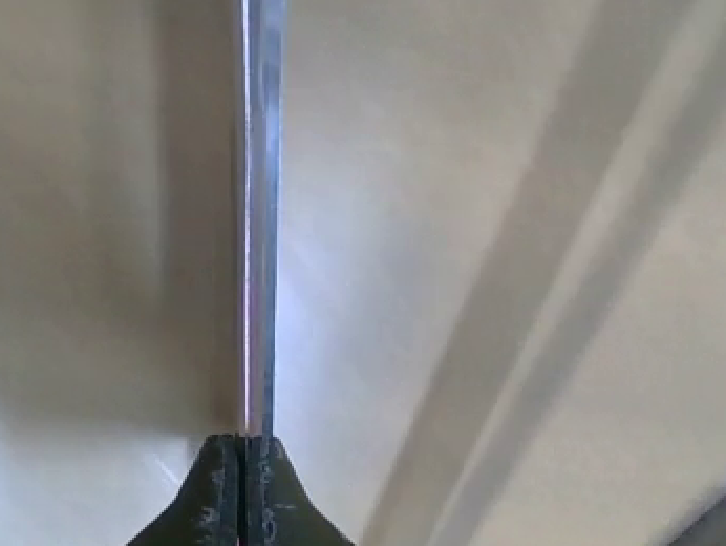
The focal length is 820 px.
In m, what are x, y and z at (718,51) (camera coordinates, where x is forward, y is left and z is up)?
(0.167, -0.065, 0.041)

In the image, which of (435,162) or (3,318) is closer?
(3,318)

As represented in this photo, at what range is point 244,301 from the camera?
0.147 meters

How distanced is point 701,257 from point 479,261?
5.3cm

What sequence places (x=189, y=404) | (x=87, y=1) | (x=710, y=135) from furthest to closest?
(x=710, y=135) → (x=189, y=404) → (x=87, y=1)

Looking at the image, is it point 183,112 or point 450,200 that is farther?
point 450,200

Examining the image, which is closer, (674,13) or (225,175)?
(225,175)

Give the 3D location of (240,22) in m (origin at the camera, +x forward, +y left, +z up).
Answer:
(0.131, 0.019, 0.039)

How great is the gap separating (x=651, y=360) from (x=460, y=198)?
0.212ft

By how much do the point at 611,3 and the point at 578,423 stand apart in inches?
3.40

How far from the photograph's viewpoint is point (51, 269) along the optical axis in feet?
0.430

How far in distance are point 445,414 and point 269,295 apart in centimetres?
4.9

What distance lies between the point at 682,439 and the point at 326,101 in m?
0.122

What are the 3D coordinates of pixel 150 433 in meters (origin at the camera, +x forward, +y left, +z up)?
(0.148, 0.040, -0.030)

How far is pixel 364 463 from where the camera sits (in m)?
0.169

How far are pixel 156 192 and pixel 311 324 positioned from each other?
0.127 feet

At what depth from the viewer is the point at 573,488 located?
0.635 feet

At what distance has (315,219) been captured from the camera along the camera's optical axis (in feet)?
0.480

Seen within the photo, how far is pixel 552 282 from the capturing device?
0.171 metres

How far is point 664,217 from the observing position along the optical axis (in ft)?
0.577

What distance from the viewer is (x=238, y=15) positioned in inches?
5.15

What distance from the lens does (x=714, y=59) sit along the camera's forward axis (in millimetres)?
168

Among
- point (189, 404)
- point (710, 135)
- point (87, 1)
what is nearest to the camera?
point (87, 1)
